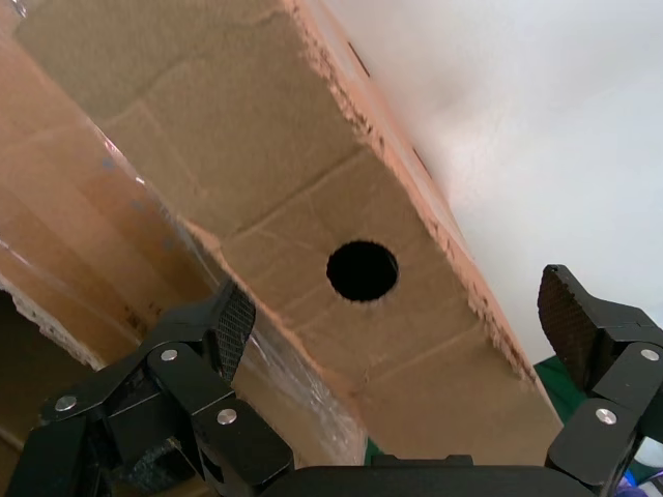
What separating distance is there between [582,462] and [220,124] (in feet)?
0.323

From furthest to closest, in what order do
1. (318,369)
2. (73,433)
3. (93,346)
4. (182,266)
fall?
(182,266) → (93,346) → (318,369) → (73,433)

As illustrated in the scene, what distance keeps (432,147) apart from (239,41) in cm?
27.2

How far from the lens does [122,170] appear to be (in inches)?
10.49

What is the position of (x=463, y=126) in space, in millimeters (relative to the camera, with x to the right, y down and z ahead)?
(101, -93, 340)

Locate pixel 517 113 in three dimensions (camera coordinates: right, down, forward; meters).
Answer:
(0.141, -0.103, 0.333)

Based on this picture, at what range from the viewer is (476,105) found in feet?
1.088

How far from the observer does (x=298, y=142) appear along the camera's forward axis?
10.5 cm

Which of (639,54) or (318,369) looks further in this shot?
(639,54)

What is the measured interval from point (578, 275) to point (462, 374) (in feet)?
1.107

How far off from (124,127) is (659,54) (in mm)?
368

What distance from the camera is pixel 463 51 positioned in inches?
12.35

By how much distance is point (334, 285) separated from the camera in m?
0.120

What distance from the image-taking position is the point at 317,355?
128mm

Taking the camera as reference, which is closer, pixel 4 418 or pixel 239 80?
pixel 239 80

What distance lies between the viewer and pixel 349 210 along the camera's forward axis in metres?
0.110

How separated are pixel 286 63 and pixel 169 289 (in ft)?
0.586

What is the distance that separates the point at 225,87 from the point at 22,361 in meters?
0.455

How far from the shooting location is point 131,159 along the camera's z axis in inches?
4.27

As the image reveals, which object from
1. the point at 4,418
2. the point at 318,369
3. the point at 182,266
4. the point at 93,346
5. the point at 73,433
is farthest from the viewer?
the point at 4,418

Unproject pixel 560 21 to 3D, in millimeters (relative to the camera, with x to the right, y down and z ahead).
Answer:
(159, -158, 302)

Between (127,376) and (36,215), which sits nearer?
(127,376)

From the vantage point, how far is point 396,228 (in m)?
0.111
